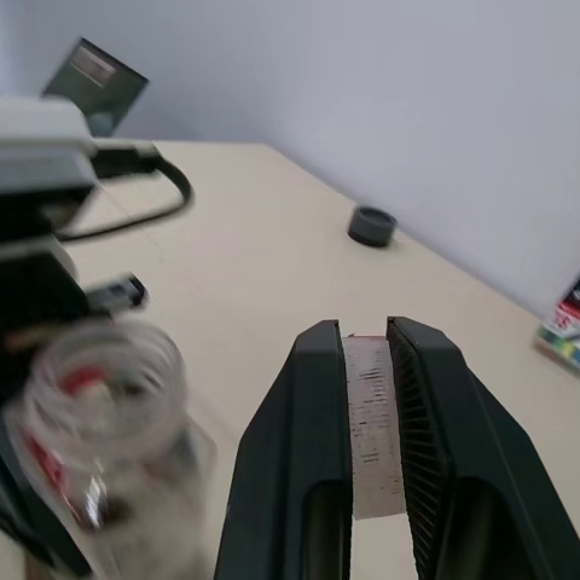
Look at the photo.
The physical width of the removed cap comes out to 2.4 inches.
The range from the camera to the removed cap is 26.1 inches.
